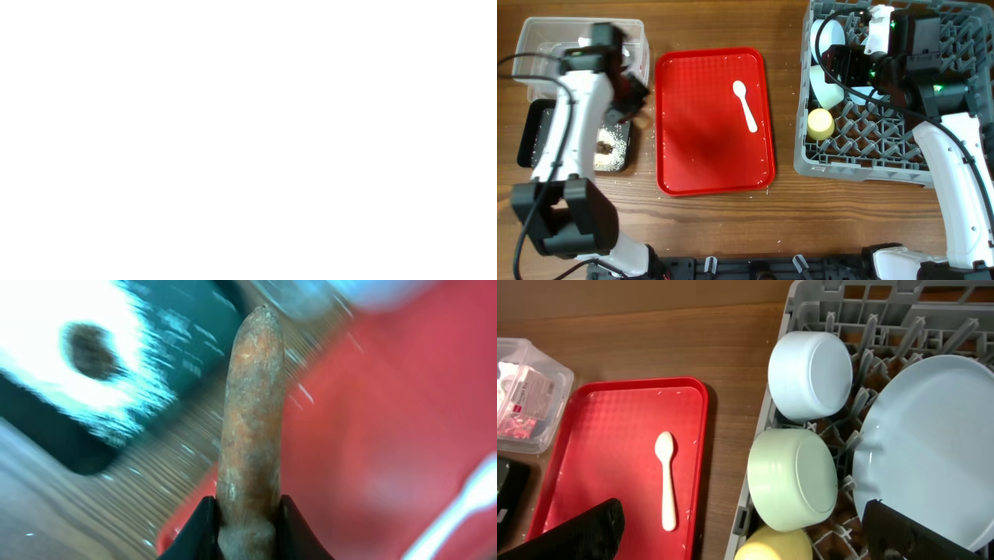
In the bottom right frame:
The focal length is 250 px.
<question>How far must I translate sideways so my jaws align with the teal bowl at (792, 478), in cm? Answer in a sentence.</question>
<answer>The lateral move that lines the hand up with the teal bowl at (792, 478) is 4.6 centimetres to the right.</answer>
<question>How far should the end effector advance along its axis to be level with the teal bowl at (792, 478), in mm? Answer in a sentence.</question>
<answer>The along-axis distance from the fingertips to the teal bowl at (792, 478) works out to 123 millimetres.</answer>
